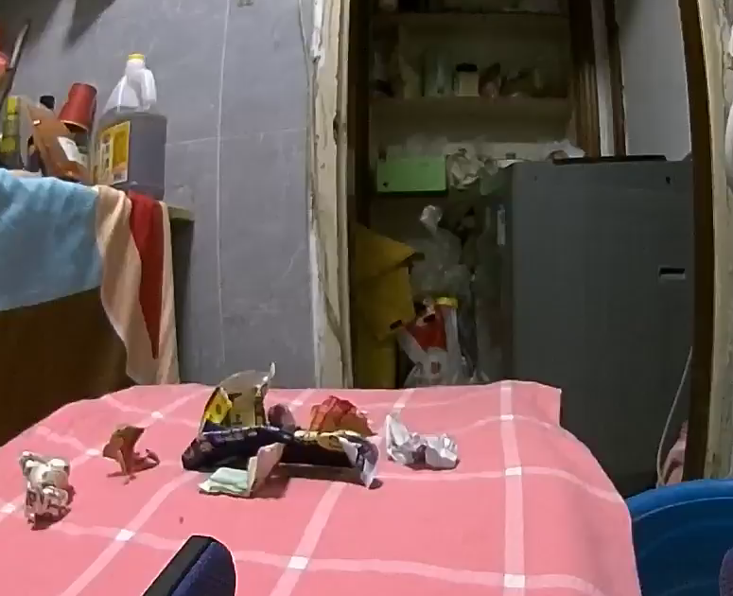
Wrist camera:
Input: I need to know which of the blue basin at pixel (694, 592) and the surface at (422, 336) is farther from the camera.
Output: surface at (422, 336)
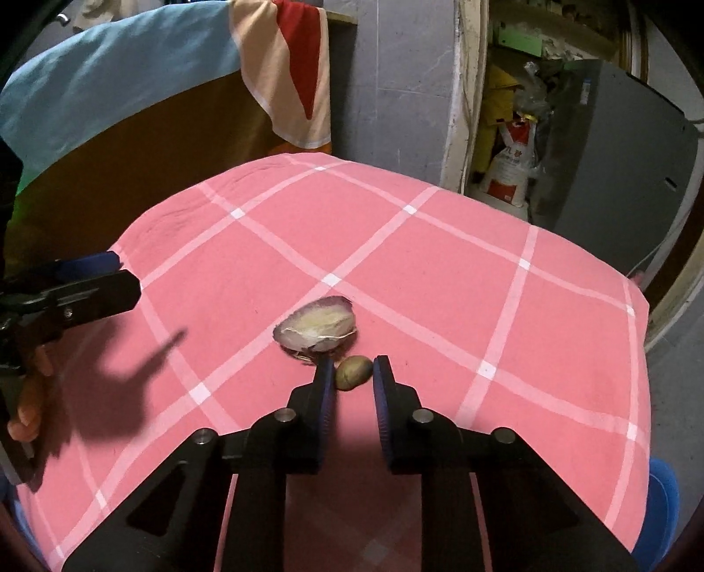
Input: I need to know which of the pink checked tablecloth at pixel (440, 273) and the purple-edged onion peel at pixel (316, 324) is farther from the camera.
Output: pink checked tablecloth
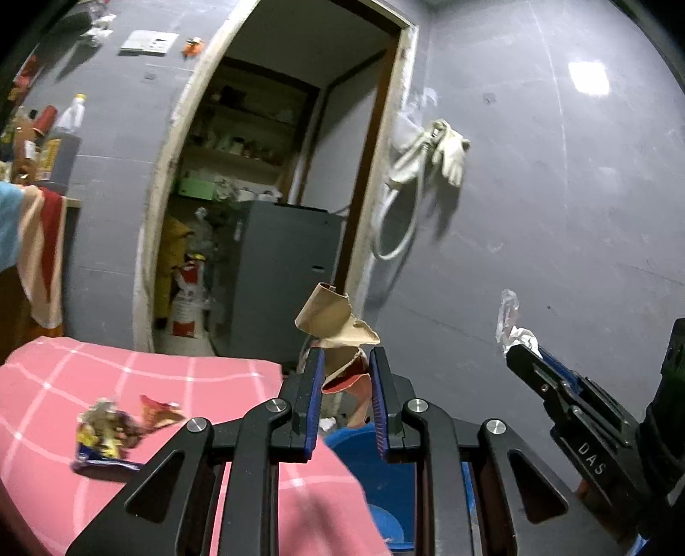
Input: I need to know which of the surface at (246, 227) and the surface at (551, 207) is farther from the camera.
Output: surface at (246, 227)
